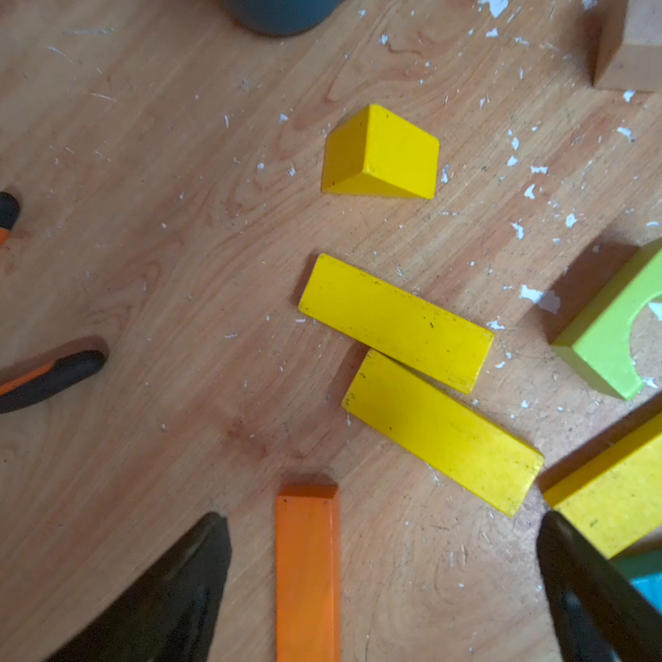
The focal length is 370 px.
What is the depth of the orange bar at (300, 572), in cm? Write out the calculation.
Actual size: about 3.1 cm
Edge pixels: (276, 572), (340, 572)
Apparent size = 340 - 276 = 64 px
Distance = focal length * actual size / apparent size = 370 * 3.1 / 64 = 17.9 cm
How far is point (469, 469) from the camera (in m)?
0.168
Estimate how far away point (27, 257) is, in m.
0.218
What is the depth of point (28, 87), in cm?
22.1
